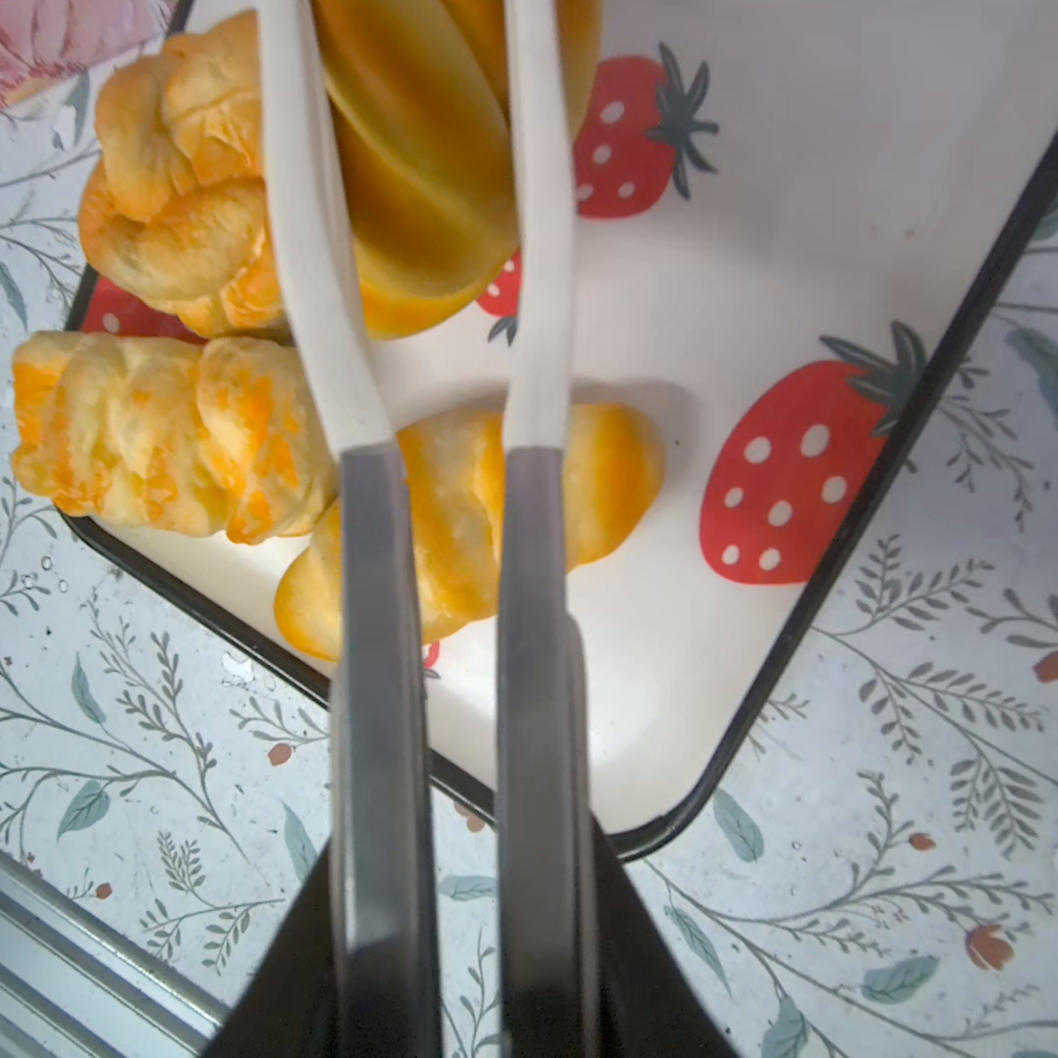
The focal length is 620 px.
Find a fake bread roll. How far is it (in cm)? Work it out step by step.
Position in the image: (170, 433)
Opposite edges: (171, 530), (178, 341)
Size in pixels = sqrt((178 - 171)^2 + (530 - 341)^2) = 189 px
Actual size ≈ 5.6 cm
Distance from the camera = focal length * actual size / size in pixels = 620 * 5.6 / 189 = 18.4 cm
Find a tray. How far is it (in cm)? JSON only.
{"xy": [899, 70], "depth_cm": 17.5}
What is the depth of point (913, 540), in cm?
18.2
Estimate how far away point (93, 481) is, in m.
0.197
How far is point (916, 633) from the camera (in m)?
0.183
